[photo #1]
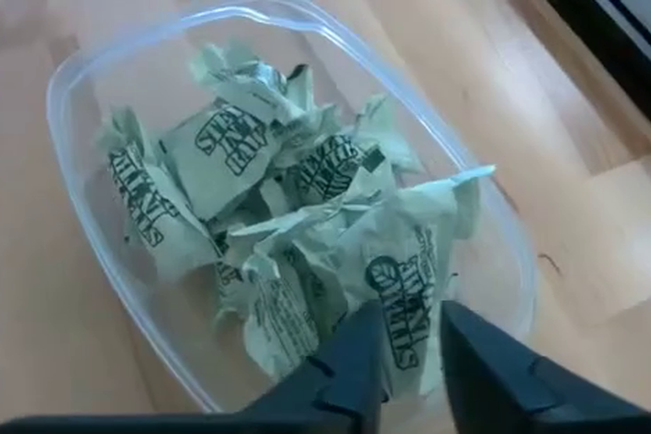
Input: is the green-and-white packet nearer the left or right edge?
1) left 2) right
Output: 1
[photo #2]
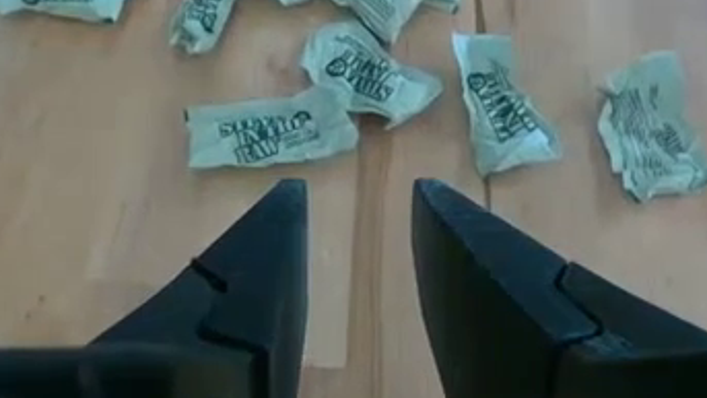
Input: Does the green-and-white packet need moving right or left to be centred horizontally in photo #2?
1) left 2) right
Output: 1
